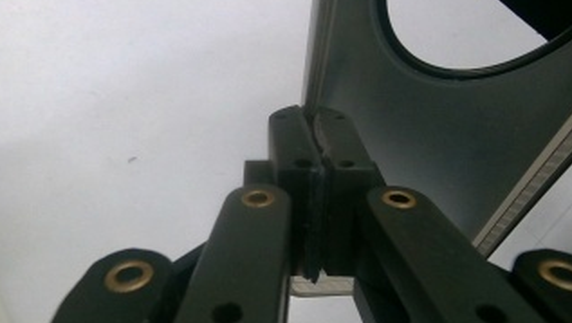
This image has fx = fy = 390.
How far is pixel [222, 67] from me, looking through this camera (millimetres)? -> Roughly 311 mm.
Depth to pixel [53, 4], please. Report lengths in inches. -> That's 11.8 in.
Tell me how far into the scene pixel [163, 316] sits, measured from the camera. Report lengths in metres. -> 0.057 m from the camera.
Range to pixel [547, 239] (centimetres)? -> The depth is 30.4 cm.
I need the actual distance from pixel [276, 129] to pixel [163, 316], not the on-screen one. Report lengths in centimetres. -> Close to 6.1 cm.
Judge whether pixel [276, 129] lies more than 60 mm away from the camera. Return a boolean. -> true
